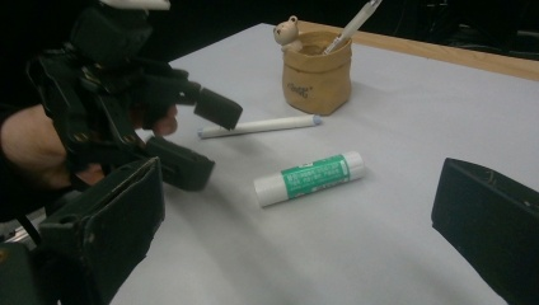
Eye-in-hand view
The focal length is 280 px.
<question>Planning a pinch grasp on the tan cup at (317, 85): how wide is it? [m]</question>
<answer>0.074 m</answer>
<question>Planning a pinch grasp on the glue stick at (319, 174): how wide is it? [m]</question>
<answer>0.024 m</answer>
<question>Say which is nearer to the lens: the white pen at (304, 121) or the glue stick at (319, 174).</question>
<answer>the glue stick</answer>
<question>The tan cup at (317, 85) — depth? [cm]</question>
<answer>30.6 cm</answer>
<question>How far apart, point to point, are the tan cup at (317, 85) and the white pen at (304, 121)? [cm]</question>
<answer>4.2 cm</answer>
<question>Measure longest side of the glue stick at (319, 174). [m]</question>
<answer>0.093 m</answer>
